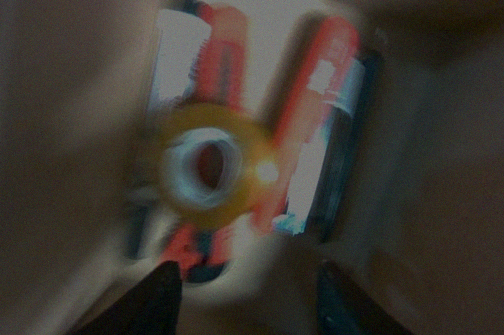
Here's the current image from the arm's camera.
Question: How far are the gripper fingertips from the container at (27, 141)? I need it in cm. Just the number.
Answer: 15.7

